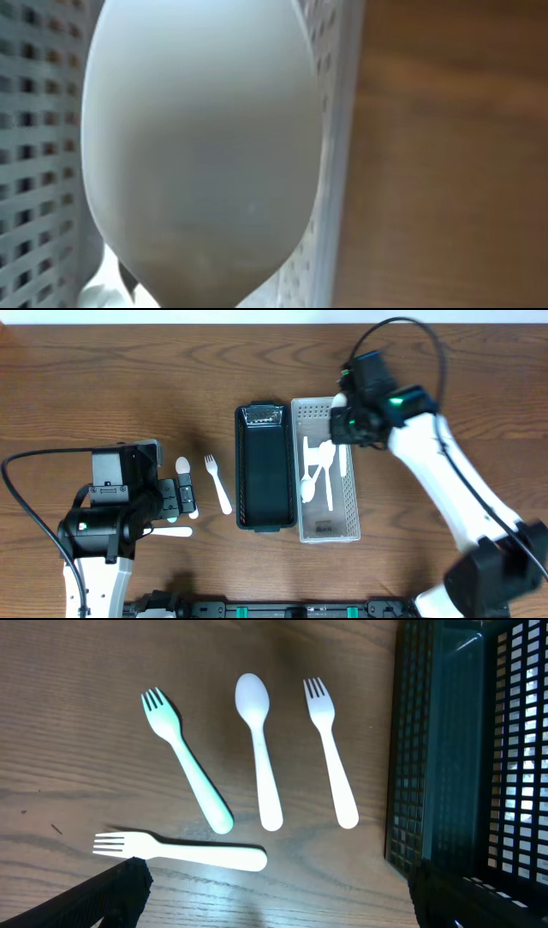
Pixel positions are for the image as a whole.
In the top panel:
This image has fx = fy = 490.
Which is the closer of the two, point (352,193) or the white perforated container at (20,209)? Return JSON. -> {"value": "white perforated container at (20,209)"}
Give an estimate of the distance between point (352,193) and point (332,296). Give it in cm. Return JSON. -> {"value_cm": 5.3}
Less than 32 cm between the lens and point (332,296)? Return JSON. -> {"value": true}
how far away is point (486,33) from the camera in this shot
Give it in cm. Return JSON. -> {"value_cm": 24.2}
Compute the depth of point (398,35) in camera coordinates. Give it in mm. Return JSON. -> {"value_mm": 242}
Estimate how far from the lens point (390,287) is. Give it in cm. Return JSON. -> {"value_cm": 25.2}
